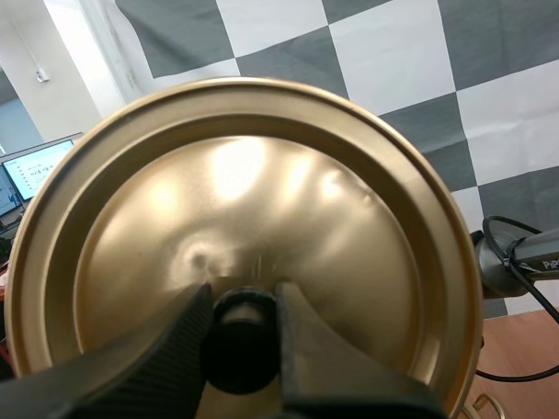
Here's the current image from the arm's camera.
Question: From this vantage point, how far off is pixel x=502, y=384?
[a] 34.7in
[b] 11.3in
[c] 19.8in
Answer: [c] 19.8in

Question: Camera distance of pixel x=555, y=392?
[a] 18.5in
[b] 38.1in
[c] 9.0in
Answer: [a] 18.5in

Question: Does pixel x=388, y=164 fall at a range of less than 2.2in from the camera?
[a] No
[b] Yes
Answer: [a] No

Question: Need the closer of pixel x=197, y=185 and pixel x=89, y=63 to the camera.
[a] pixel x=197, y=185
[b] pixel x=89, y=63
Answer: [a] pixel x=197, y=185

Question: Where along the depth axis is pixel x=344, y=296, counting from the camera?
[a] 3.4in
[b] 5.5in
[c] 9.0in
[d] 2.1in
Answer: [b] 5.5in

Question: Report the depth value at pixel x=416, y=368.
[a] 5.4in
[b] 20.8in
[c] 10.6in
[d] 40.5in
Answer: [a] 5.4in

